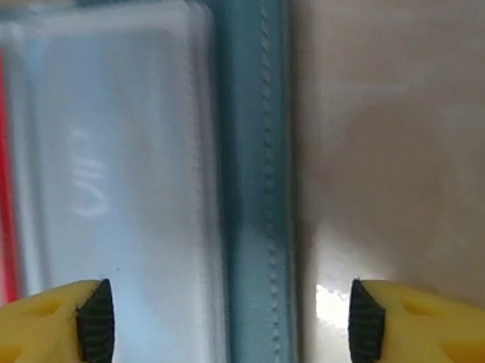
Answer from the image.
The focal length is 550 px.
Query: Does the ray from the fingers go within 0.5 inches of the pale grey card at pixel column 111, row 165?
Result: nope
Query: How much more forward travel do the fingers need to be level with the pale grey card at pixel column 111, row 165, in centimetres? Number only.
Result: 3.7
